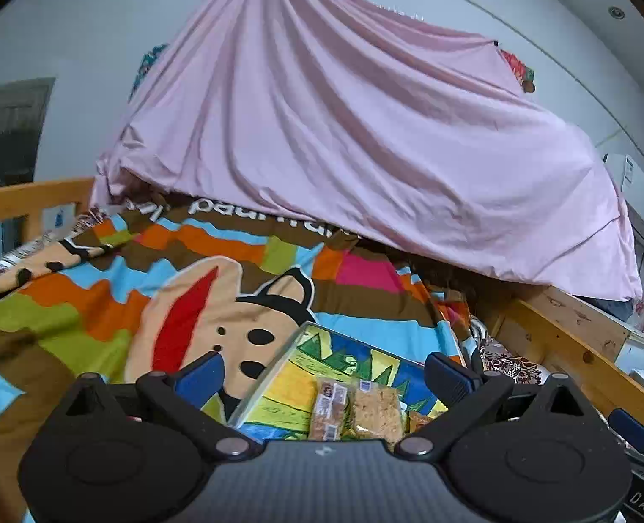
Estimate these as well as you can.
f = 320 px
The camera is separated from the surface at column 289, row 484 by 45 mm.
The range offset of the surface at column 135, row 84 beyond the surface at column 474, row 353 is 302 mm.
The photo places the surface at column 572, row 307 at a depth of 534 mm.
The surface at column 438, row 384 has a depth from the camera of 121 mm.
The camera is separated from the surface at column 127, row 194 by 674 mm.
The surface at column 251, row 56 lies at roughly 755 mm from the camera.
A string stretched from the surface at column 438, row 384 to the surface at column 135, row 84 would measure 1255 mm.
